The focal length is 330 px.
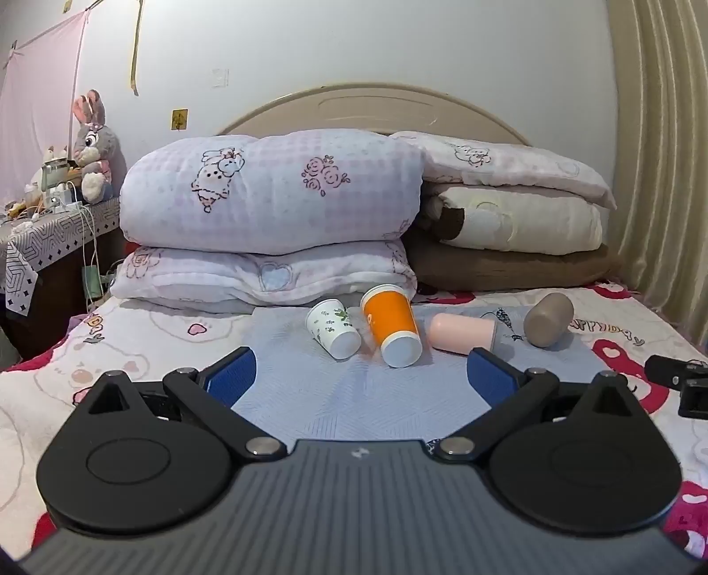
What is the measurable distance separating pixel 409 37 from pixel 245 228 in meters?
0.965

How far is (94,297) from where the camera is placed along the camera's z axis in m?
0.998

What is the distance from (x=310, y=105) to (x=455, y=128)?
509mm

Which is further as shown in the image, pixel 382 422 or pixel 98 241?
pixel 98 241

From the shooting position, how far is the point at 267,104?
1.005 metres

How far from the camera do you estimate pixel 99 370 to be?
0.407 meters

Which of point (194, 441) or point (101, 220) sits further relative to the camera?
point (101, 220)

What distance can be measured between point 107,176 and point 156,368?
1.057 metres

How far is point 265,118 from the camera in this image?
1.021 metres

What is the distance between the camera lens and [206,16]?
92.4 cm

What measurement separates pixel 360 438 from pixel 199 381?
0.300 meters

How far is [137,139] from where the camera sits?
110.7 centimetres

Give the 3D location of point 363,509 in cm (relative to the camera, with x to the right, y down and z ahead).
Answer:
(0.1, 3.9, 4.4)

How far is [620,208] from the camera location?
108.7 cm

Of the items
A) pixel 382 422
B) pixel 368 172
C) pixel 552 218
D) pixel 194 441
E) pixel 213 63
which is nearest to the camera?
pixel 194 441

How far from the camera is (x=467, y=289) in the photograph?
767 mm

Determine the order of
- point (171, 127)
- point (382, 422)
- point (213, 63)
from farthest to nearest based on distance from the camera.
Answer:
point (171, 127)
point (213, 63)
point (382, 422)

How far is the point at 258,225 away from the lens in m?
0.582

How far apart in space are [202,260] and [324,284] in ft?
0.821

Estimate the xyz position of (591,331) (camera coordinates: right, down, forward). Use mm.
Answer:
(519, 133, 591)

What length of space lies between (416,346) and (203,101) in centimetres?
120.1

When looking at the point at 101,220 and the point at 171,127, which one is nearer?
the point at 101,220

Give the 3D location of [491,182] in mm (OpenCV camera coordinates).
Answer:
(317, -214, 720)
